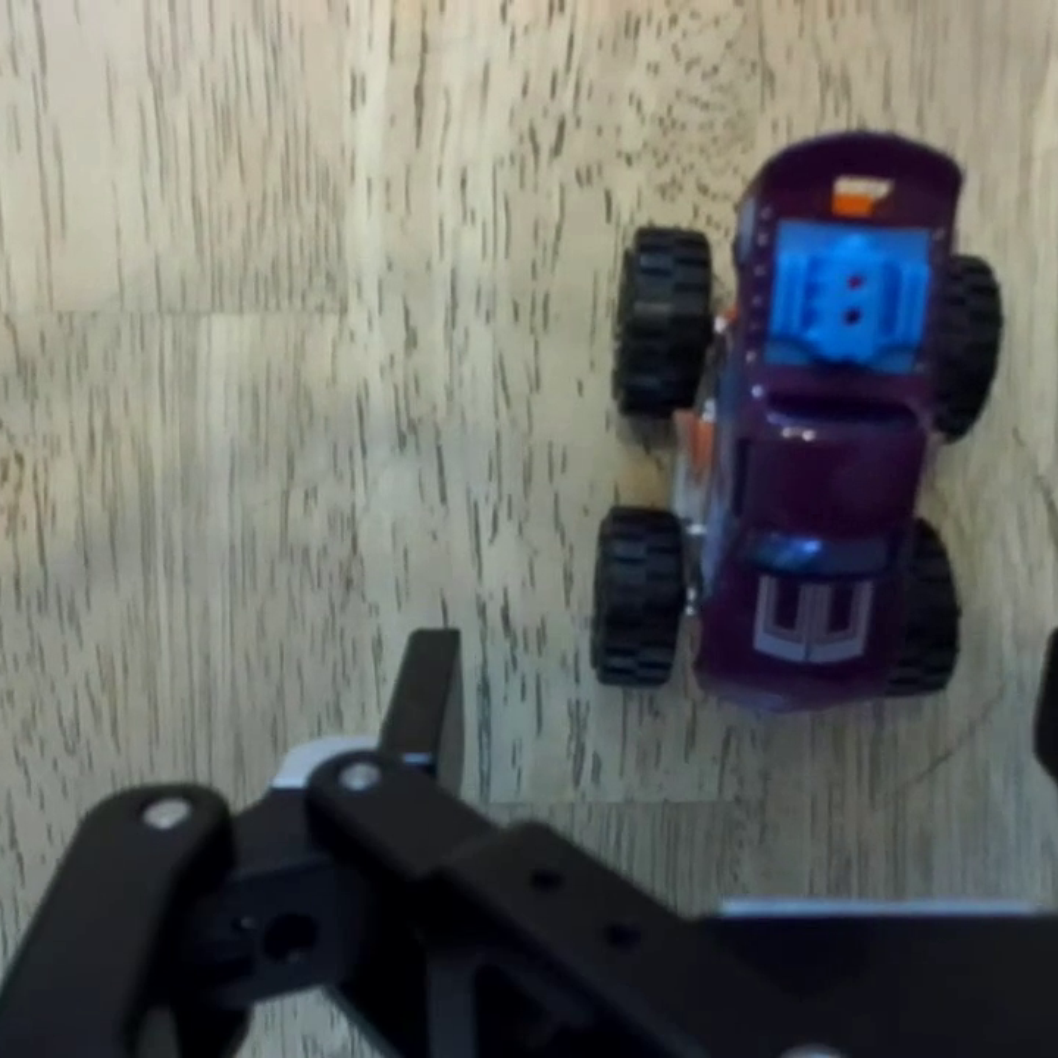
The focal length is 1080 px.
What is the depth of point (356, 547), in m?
0.174
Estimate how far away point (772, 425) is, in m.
0.123
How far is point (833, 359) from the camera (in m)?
0.122
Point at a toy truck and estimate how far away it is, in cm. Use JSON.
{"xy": [811, 387], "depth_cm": 12.4}
